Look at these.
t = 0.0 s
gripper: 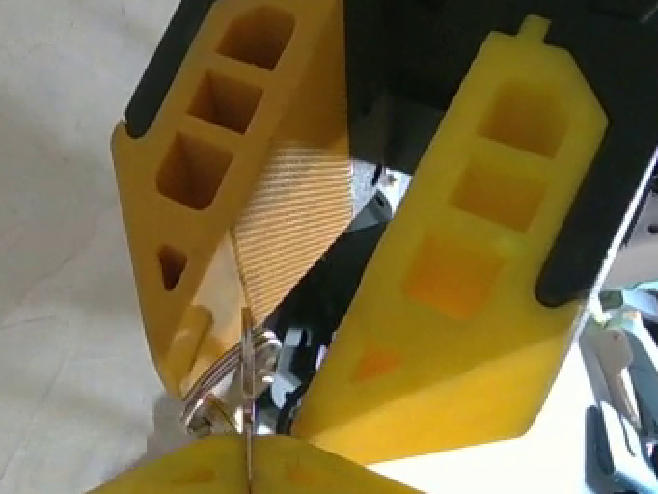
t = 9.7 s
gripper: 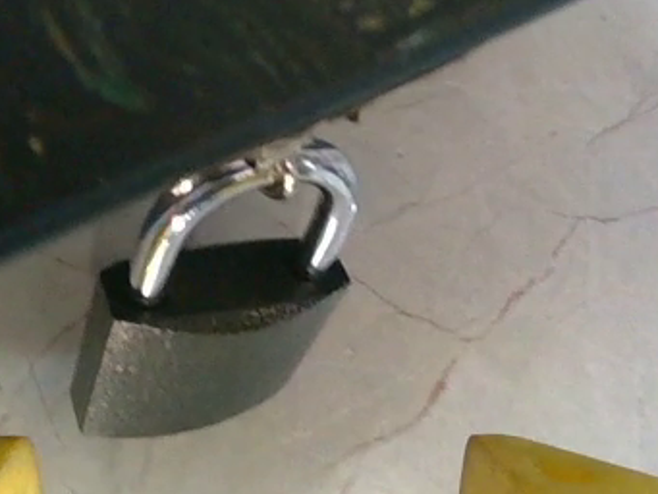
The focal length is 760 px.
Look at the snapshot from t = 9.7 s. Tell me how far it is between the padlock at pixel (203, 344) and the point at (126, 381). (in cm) 1.1
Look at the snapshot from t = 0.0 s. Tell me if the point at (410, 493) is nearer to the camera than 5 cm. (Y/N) N
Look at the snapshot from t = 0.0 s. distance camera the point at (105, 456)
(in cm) 31.9
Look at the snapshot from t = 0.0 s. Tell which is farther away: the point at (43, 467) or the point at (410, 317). point at (43, 467)
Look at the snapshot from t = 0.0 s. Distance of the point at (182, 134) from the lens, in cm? 11.0
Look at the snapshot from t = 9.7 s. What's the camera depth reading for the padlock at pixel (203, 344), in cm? 8.8
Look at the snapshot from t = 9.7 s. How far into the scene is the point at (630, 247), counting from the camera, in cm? 15.9
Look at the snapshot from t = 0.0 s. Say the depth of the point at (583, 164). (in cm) 9.9
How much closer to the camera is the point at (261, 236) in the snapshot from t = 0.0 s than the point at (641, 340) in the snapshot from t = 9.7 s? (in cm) 4.6
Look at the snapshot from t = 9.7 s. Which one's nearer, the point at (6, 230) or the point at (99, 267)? point at (6, 230)
